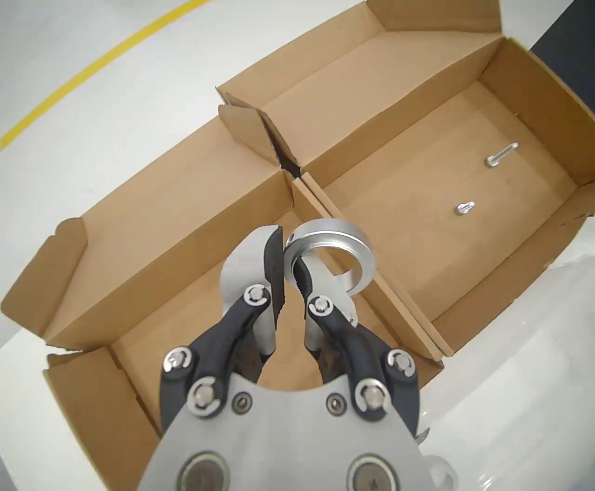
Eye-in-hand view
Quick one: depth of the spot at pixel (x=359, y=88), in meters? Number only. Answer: 0.262
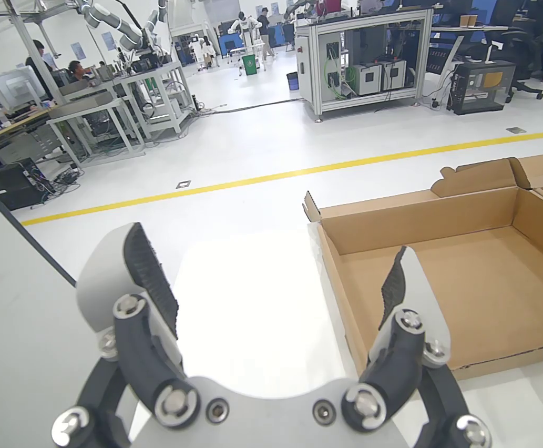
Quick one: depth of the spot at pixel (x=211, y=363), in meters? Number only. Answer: 0.304
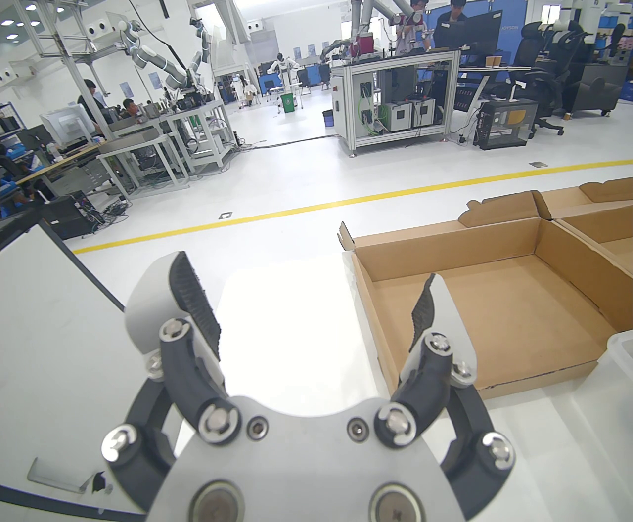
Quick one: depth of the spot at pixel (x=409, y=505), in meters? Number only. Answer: 0.046
